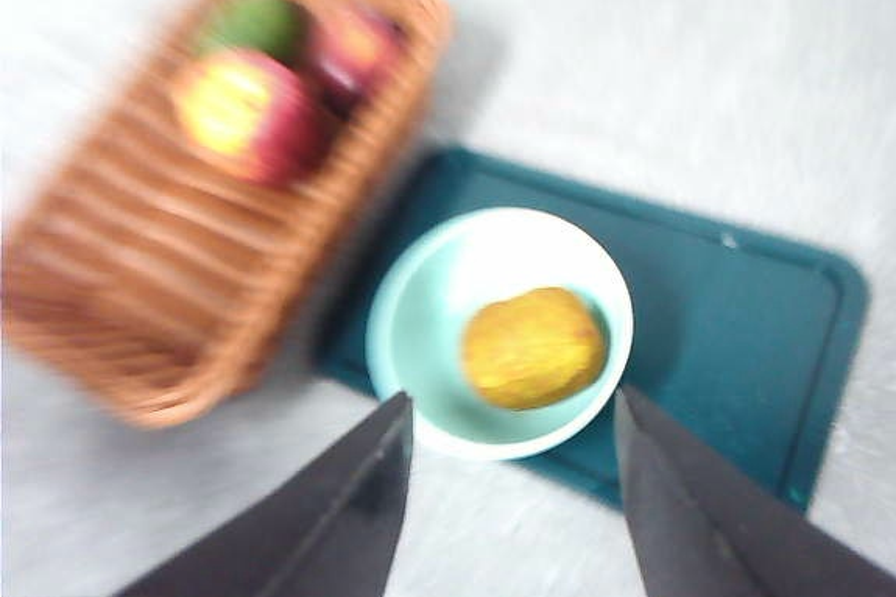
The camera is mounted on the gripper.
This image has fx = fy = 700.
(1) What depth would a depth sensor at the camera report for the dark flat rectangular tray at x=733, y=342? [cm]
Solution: 35.8 cm
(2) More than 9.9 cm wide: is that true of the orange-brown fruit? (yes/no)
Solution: no
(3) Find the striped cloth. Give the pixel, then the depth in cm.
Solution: not in this picture
